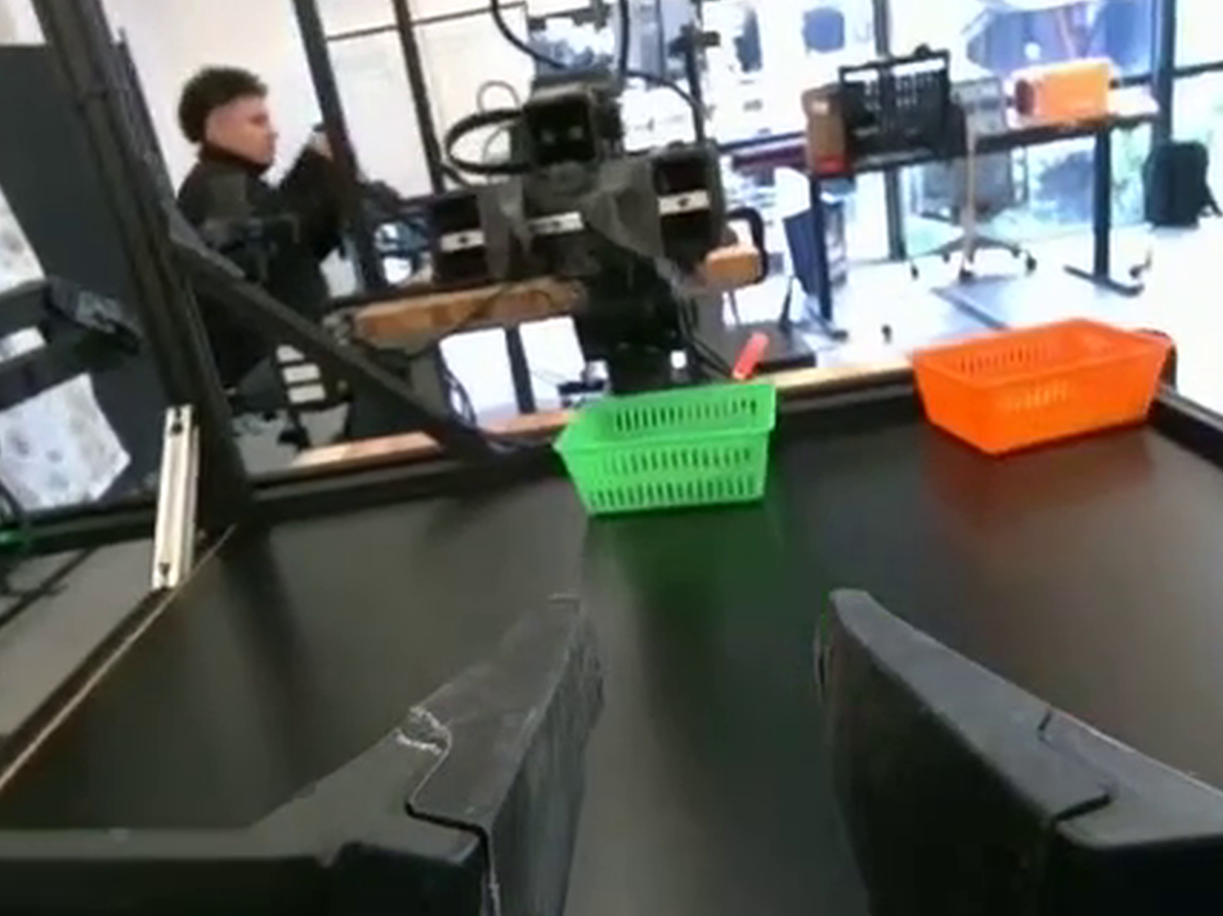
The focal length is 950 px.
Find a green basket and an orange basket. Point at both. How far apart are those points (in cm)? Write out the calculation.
Green basket: pixel (667, 449), depth ≈ 63.0 cm
Orange basket: pixel (1034, 386), depth ≈ 64.5 cm
Offset in the image plane ≈ 25.7 cm
Depth offset = 64.5 - 63.0 = 1.5 cm
Distance = sqrt(offset in the image plane^2 + depth offset^2) = sqrt(25.7^2 + 1.5^2) = 25.7 cm
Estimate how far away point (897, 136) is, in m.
3.287
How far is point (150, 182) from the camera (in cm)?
70.1
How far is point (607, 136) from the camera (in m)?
0.586
